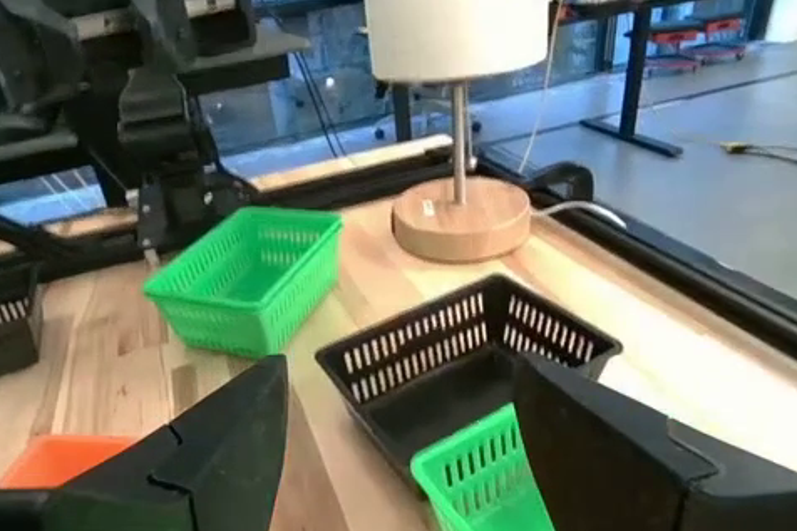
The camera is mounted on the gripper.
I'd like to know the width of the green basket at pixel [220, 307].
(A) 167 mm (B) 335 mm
A
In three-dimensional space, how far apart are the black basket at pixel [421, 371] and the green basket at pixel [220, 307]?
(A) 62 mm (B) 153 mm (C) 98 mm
B
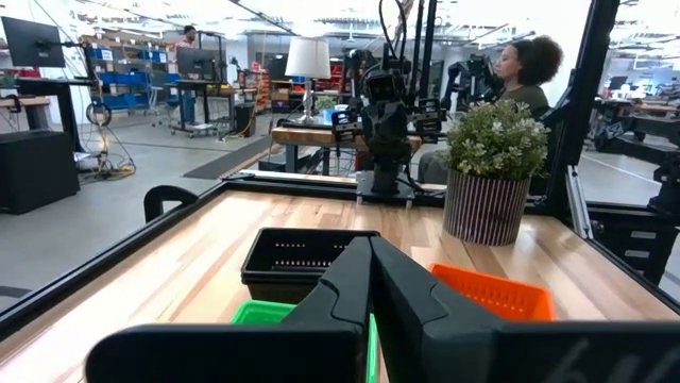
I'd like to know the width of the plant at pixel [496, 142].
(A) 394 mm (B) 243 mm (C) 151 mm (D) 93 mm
C
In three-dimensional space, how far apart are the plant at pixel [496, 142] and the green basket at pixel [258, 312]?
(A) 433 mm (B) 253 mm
A
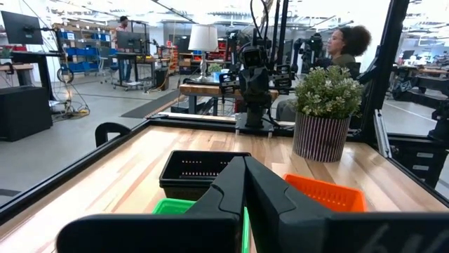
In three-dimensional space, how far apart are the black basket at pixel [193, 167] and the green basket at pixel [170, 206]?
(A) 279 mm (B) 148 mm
B
